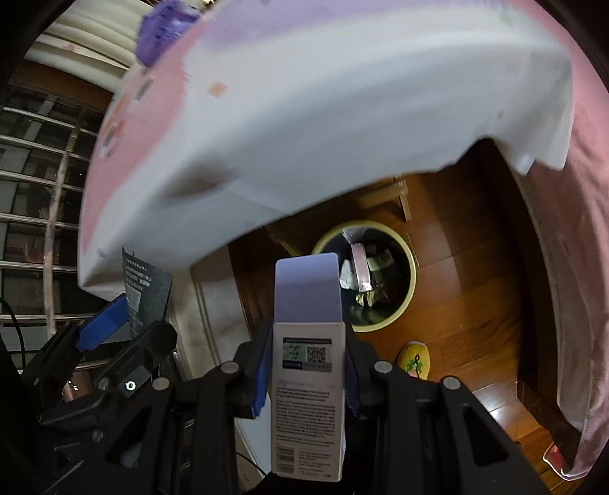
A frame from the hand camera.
### The spot at pixel 475,250 — depth?
23.2 in

### Which object, the spot at pixel 139,346 or the bin at 403,301, has more distance to the camera?
The bin at 403,301

### What is the distance between the camera and the spot at pixel 361,306?
26.6 in

### Is the distance from the camera to the spot at pixel 395,321 greater than the distance to the spot at pixel 297,175? Return a boolean.
True

### Which is farther away in this picture, the spot at pixel 279,102 or the spot at pixel 160,200?
The spot at pixel 160,200

